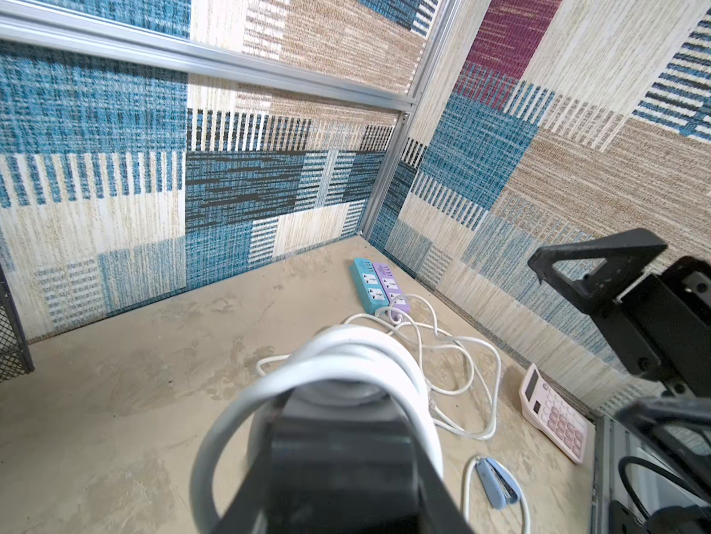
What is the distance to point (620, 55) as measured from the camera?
52.8cm

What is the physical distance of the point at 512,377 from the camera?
68.7cm

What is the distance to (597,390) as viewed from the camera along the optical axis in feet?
2.299

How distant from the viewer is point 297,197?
666mm

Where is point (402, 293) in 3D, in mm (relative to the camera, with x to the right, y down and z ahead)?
(119, 62, 783)

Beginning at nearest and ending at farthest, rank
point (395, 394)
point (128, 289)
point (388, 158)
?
point (395, 394)
point (128, 289)
point (388, 158)

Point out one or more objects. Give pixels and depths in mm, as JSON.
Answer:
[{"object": "purple power strip", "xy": [392, 286], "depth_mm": 735}, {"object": "blue stapler", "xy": [494, 483], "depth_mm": 463}, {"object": "pink calculator", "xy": [553, 416], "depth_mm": 620}]

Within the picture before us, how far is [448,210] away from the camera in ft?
2.607

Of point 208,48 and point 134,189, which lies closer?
point 208,48

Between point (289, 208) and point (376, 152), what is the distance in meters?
0.297

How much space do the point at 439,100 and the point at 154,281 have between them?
2.361ft

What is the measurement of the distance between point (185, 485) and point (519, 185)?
770 millimetres

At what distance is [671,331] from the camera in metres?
0.209

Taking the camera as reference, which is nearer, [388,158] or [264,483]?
[264,483]

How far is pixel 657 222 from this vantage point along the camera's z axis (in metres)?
0.562

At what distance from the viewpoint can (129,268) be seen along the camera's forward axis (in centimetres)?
45.7

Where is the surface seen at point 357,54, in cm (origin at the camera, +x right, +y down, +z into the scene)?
(0.3, -38.3, 56.6)

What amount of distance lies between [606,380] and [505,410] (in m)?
0.267
